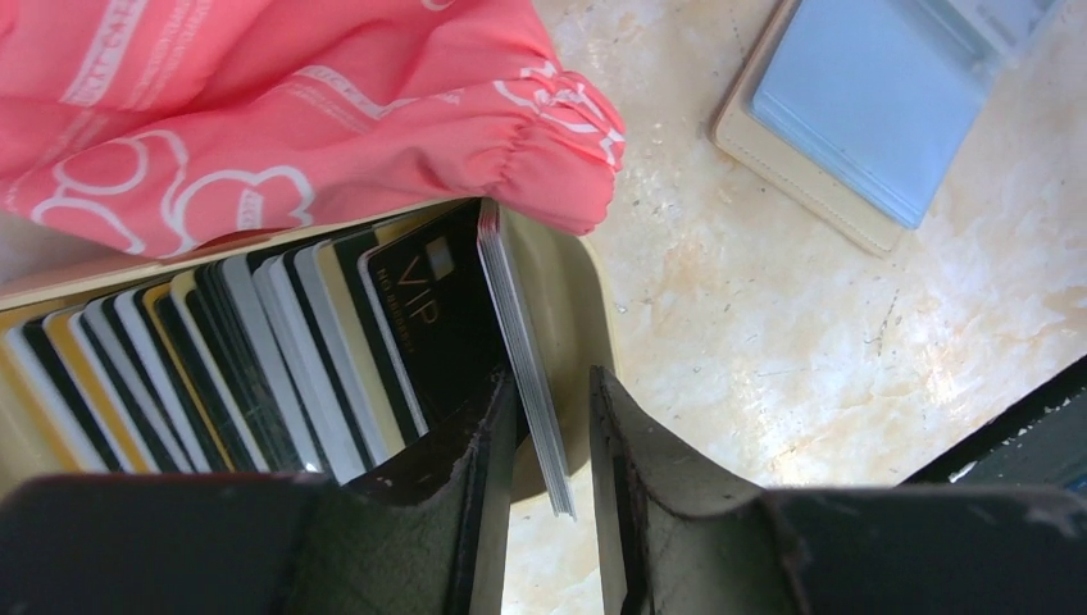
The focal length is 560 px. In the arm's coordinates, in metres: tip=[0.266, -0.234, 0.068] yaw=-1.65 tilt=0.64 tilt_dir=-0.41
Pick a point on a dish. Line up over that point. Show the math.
Dish: pixel (577, 308)
Spot straight below the gripper: (551, 377)
Offset right in the image ≈ 0.014 m
Offset up in the image ≈ 0.011 m
Image right, in the arm's axes = (cos(yaw), sin(yaw)) = (cos(-1.65), sin(-1.65)) = (-0.079, -0.997)
Image up, in the arm's axes = (-sin(yaw), cos(yaw)) = (0.997, -0.079)
Move = offset right · image right + offset up · image up = 0.014 · (-0.079, -0.997) + 0.011 · (0.997, -0.079) = (0.010, -0.015) m
Target = tip + move = (0.266, -0.234) + (0.010, -0.015) = (0.276, -0.249) m
Distance to move = √(0.010² + (-0.015)²) = 0.018 m
Already lined up (within 0.02 m)? 0.018 < 0.02, so yes
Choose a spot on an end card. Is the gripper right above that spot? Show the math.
End card: pixel (514, 308)
Spot straight below the gripper: (551, 377)
Offset right in the image ≈ -0.010 m
Offset up in the image ≈ 0.019 m
Image right, in the arm's axes = (cos(yaw), sin(yaw)) = (cos(-1.65), sin(-1.65)) = (-0.079, -0.997)
Image up, in the arm's axes = (-sin(yaw), cos(yaw)) = (0.997, -0.079)
Move = offset right · image right + offset up · image up = -0.010 · (-0.079, -0.997) + 0.019 · (0.997, -0.079) = (0.020, 0.008) m
Target = tip + move = (0.266, -0.234) + (0.020, 0.008) = (0.286, -0.226) m
Distance to move = √(0.020² + 0.008²) = 0.022 m
Lined up (within 0.02 m)? 0.022 ≥ 0.02, so no
